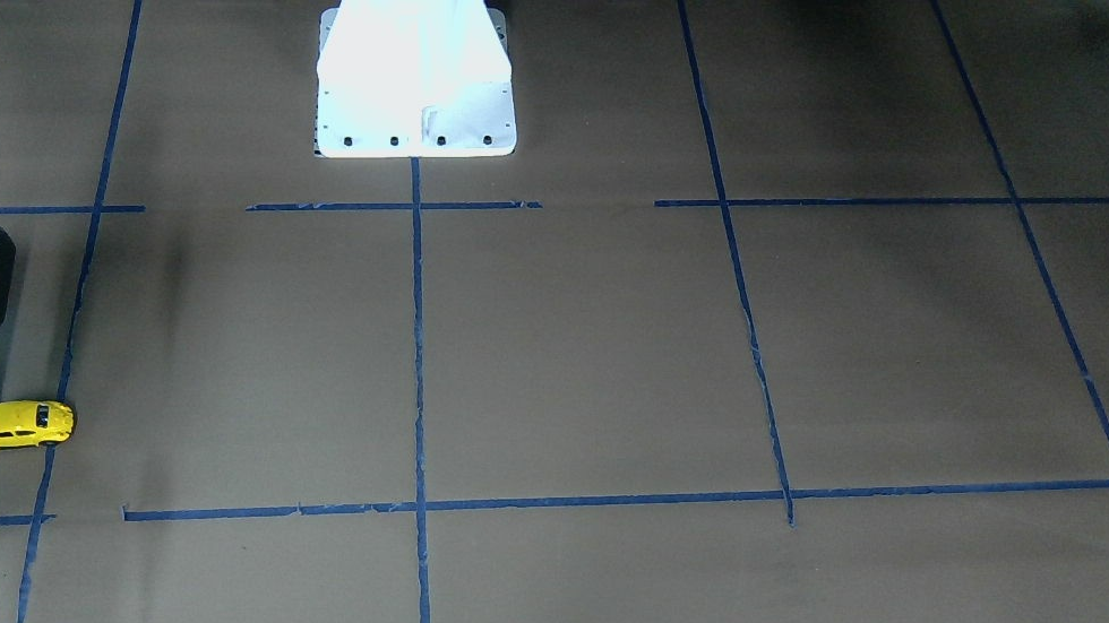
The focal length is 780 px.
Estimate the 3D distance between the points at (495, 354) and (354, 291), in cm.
18.9
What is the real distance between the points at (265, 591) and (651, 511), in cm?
41.3
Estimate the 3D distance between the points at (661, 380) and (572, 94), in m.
0.447
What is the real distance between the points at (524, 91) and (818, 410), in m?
0.578
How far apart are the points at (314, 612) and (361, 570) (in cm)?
6.3
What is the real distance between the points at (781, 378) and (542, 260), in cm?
31.8
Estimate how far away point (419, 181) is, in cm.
101.0
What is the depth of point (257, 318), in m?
0.920
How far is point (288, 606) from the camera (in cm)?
78.4
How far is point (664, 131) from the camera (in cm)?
106.4
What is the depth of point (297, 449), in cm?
85.5
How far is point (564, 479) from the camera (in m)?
0.851
